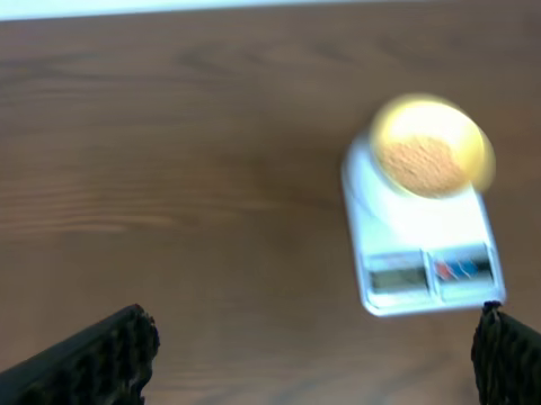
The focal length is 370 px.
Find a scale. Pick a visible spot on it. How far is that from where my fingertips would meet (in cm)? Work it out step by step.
Where the fingertips would meet: pixel (314, 332), depth ≈ 9.5 cm
Scale: pixel (424, 246), depth ≈ 40.5 cm
Ahead = object depth - fingertip depth = 40.5 - 9.5 = 31.0 cm
Right of the fingertips ≈ 11.8 cm
Down from the fingertips ≈ 1.5 cm
Straight-line distance = sqrt(ahead^2 + right^2 + down^2) = sqrt(31.0^2 + 11.8^2 + 1.5^2) = 33.2 cm
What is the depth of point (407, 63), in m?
0.537
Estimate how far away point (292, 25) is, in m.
0.556
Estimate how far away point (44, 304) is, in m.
0.385
